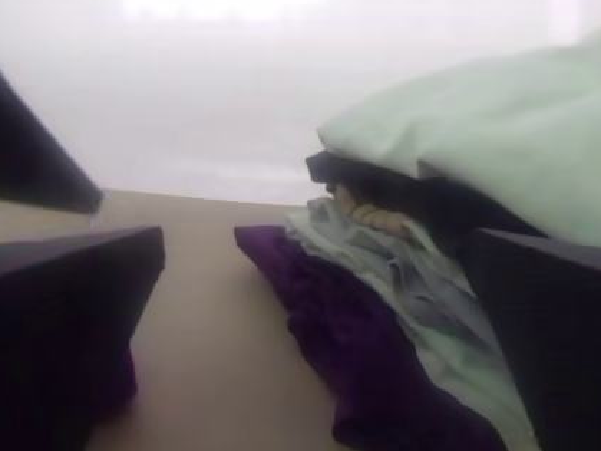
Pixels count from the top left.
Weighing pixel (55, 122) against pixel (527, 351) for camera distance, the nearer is pixel (527, 351).
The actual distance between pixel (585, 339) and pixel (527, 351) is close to 21 mm.
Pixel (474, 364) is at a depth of 221 mm.
